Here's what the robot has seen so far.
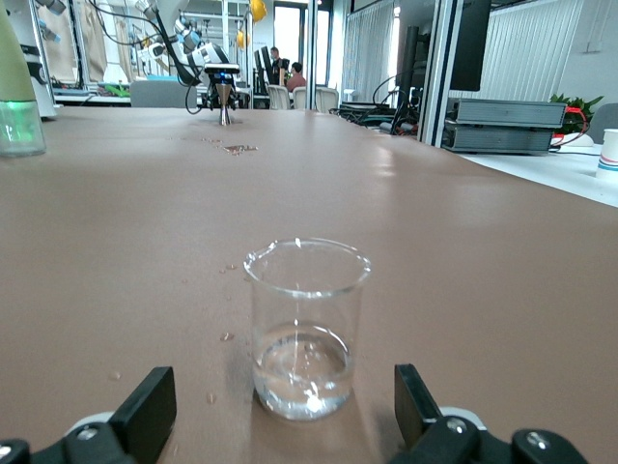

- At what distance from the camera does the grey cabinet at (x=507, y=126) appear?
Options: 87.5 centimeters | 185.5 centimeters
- 87.5 centimeters
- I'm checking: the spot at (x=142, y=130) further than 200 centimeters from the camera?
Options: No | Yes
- No
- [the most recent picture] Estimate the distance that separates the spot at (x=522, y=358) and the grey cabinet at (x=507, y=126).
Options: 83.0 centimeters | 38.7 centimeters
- 83.0 centimeters
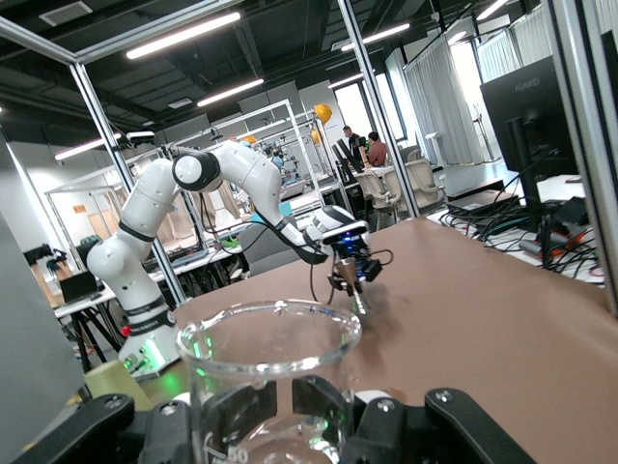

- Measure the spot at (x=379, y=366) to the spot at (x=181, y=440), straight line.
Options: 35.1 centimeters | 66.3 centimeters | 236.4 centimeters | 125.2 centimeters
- 66.3 centimeters
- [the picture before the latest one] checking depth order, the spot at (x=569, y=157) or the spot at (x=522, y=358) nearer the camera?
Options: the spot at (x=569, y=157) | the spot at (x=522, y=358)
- the spot at (x=522, y=358)
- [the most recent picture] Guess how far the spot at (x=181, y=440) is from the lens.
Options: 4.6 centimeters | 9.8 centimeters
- 9.8 centimeters
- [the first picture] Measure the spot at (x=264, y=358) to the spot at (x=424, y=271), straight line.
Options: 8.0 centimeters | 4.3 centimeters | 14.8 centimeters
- 14.8 centimeters
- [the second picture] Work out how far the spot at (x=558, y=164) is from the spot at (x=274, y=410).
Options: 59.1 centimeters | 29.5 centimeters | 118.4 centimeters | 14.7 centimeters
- 118.4 centimeters
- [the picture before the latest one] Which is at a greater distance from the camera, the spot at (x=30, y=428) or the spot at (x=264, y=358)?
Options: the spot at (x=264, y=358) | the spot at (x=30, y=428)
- the spot at (x=264, y=358)
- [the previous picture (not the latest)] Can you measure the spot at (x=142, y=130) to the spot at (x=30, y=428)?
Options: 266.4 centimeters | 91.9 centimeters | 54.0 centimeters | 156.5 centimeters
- 91.9 centimeters
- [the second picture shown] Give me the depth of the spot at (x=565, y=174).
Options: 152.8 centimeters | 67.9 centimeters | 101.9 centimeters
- 101.9 centimeters
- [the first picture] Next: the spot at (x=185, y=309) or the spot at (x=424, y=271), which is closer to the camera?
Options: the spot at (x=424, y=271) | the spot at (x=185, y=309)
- the spot at (x=185, y=309)
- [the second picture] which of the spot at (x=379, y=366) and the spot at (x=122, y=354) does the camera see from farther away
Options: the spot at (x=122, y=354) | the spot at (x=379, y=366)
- the spot at (x=122, y=354)
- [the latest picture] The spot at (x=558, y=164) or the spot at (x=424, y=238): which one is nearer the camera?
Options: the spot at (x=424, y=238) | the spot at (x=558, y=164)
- the spot at (x=558, y=164)
